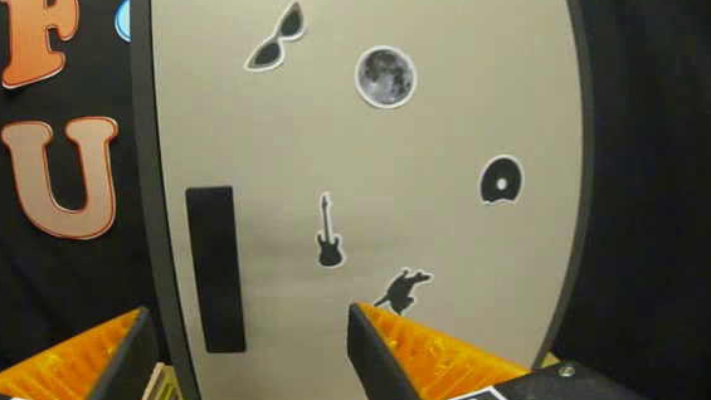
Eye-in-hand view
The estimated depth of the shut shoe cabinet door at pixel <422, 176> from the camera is 28cm.
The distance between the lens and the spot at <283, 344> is 30cm.
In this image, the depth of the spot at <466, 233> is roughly 31cm.
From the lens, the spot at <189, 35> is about 22cm away.
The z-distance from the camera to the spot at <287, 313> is 29cm.
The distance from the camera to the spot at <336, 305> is 30cm.
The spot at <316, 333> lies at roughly 30cm from the camera.
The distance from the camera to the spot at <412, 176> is 28cm.
